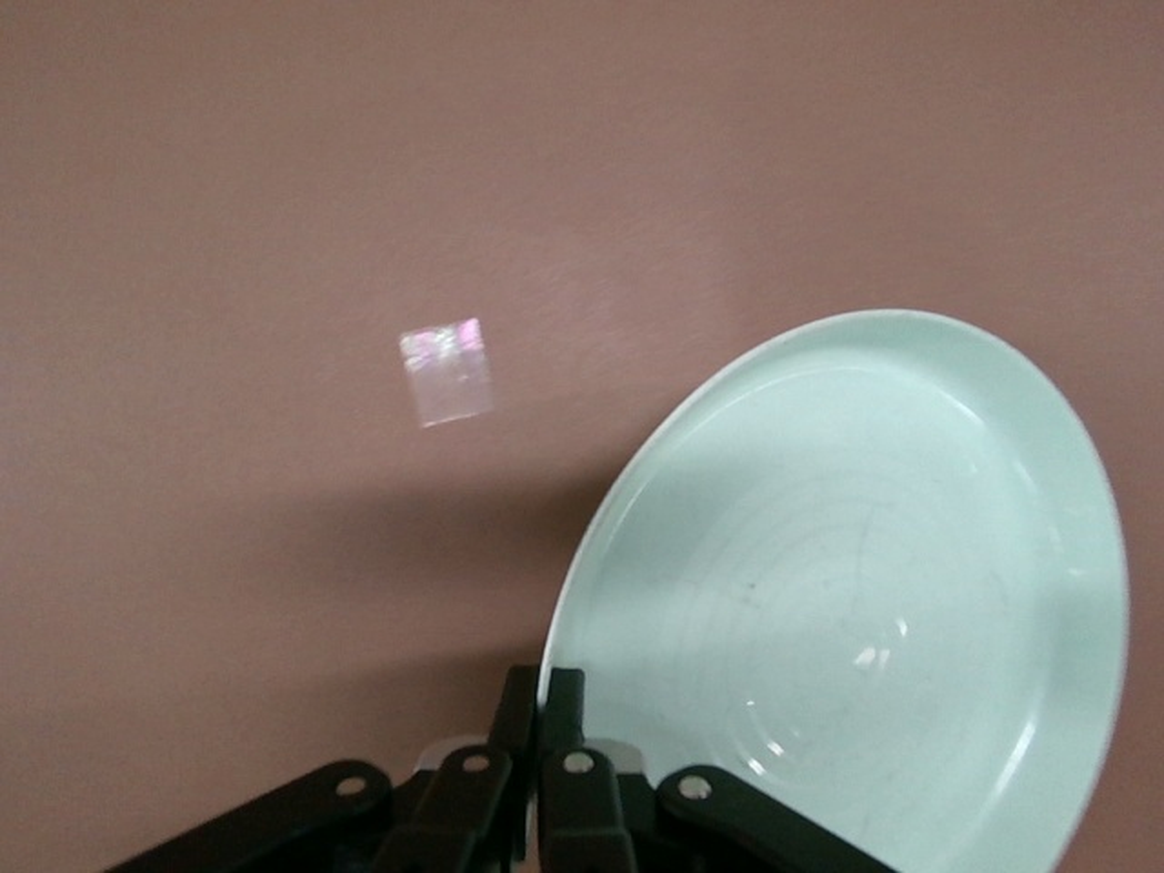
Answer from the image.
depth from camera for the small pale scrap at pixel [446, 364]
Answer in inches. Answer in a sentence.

In this image, the depth of the small pale scrap at pixel [446, 364] is roughly 8.4 in.

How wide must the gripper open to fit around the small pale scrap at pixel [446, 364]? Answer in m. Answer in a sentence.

Measured across, the small pale scrap at pixel [446, 364] comes to 0.024 m.

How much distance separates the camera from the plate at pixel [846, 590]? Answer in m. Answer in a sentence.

Looking through the camera, the plate at pixel [846, 590] is about 0.181 m away.

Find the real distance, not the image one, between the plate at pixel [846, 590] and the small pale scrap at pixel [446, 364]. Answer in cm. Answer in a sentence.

The direct distance between the plate at pixel [846, 590] and the small pale scrap at pixel [446, 364] works out to 13.0 cm.

